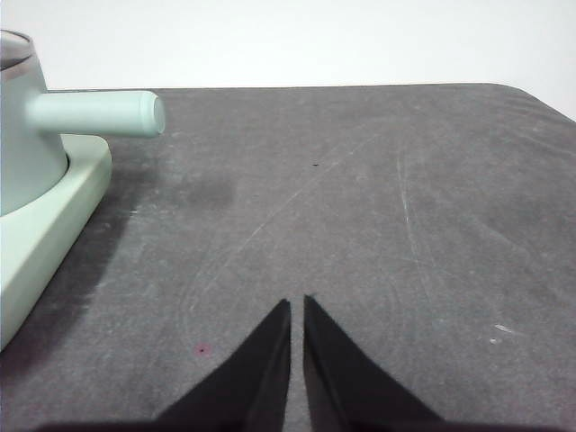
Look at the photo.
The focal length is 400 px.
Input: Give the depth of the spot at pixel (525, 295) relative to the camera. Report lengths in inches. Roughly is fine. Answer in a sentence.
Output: The range from the camera to the spot at pixel (525, 295) is 11 inches.
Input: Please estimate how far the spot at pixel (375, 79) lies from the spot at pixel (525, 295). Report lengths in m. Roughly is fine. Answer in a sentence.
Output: Measured in 3D, the distance from the spot at pixel (375, 79) to the spot at pixel (525, 295) is 0.50 metres.
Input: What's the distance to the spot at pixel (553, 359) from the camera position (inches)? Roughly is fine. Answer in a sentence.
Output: The camera sees the spot at pixel (553, 359) at a depth of 10 inches.
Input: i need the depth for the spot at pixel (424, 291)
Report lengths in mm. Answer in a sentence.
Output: The camera sees the spot at pixel (424, 291) at a depth of 293 millimetres.
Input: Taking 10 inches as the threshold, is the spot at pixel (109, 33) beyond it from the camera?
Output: yes
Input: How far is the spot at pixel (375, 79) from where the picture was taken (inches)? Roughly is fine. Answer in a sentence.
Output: The estimated depth of the spot at pixel (375, 79) from the camera is 28 inches.
